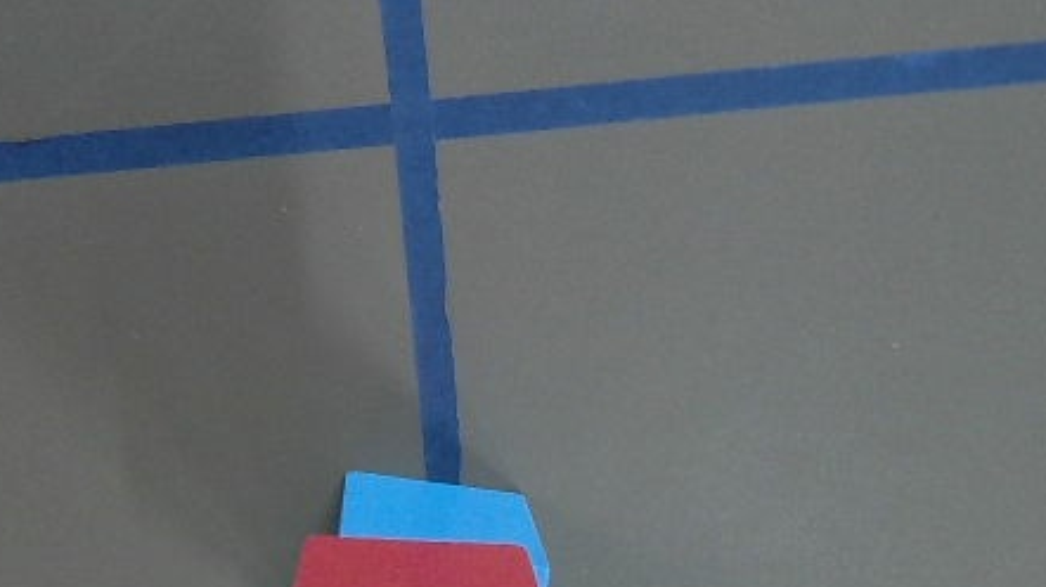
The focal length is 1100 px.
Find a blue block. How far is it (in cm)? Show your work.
Pixel: (384, 505)
Opposite edges: (347, 490), (542, 548)
Span in pixels = √((542 - 347)² + (548 - 490)²) = 203 px
Physical span ≈ 5.1 cm
Distance = focal length × physical span / span in pixels = 1100 × 5.1 / 203 = 27.6 cm
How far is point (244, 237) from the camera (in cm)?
27.6
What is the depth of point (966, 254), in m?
0.284
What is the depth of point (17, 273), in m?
0.276
